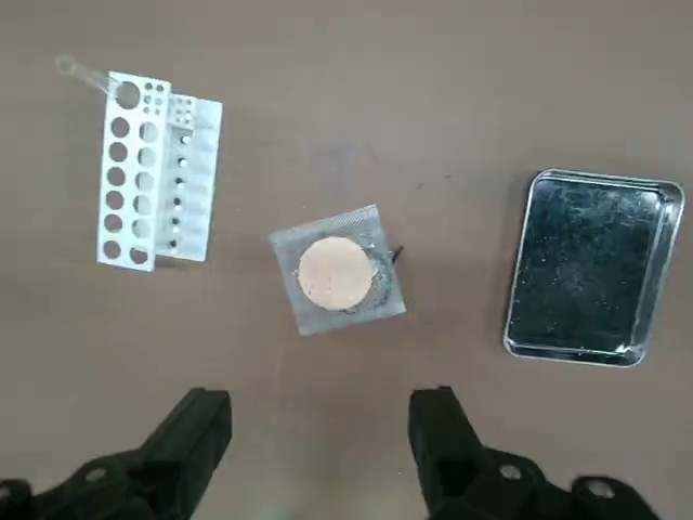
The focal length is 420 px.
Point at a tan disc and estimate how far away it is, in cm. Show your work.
Position in the image: (336, 270)
Endpoints: (309, 247), (361, 299)
Size in the image = sqrt((361 - 309)^2 + (299 - 247)^2) = 74 px
Physical size: about 8.2 cm
Distance from the camera = focal length * physical size / size in the image = 420 * 8.2 / 74 = 46.5 cm
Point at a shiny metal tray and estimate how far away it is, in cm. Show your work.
Position in the image: (600, 232)
Endpoints: (576, 361), (610, 177)
Size in the image = sqrt((610 - 576)^2 + (361 - 177)^2) = 187 px
Physical size: about 26.4 cm
Distance from the camera = focal length * physical size / size in the image = 420 * 26.4 / 187 = 59.3 cm
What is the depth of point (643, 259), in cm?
58.1
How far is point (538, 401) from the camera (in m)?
0.626
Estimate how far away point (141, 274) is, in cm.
60.8
